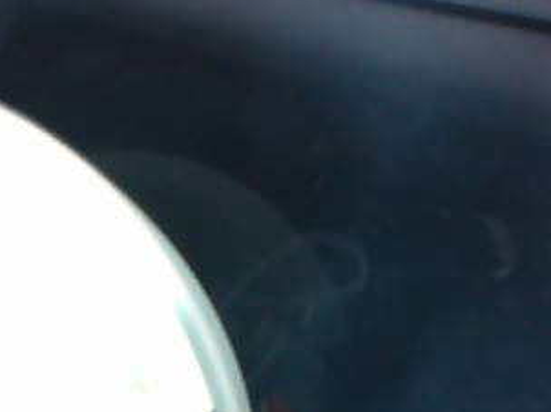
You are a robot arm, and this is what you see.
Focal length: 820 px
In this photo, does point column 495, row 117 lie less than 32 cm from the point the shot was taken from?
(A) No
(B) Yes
(B)
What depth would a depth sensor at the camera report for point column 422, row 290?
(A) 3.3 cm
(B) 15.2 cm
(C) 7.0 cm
(B)
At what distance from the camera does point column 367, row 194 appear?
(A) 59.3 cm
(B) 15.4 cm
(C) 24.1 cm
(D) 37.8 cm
(B)
